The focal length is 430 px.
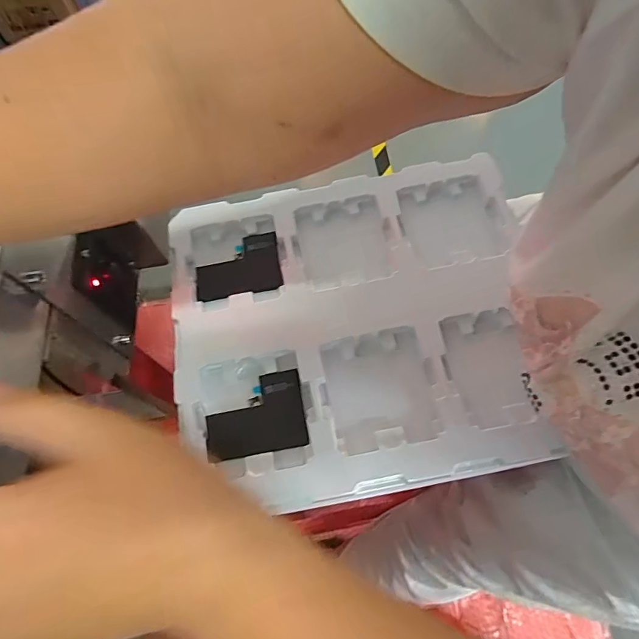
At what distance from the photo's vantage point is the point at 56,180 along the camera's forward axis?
179 mm

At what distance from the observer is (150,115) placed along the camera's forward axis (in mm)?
168

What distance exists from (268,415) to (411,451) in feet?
0.370

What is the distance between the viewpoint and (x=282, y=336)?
0.355 m

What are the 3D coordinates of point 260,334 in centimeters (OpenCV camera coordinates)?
(-5.0, 1.2, 35.7)

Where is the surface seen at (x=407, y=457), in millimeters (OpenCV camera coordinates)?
(64, 100, 309)

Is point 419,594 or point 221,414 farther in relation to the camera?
point 419,594

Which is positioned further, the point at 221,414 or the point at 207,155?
the point at 221,414

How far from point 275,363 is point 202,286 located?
101 millimetres

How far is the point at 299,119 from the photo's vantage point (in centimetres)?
16.9

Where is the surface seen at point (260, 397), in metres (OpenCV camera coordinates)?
(-0.048, 0.062, 0.343)

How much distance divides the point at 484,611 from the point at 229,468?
0.739 metres

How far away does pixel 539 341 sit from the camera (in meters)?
0.258

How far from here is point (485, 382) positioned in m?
0.338

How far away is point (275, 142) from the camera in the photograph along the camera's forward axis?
0.586 ft

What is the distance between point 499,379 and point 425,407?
6.4 cm

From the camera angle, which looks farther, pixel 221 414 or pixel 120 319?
pixel 120 319

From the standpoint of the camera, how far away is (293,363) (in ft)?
1.148

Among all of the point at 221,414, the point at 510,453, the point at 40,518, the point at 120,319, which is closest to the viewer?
the point at 40,518

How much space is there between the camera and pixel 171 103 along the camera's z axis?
0.544ft

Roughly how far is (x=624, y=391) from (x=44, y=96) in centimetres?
29.6

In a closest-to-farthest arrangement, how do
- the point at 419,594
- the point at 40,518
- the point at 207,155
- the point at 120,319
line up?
the point at 40,518 → the point at 207,155 → the point at 120,319 → the point at 419,594
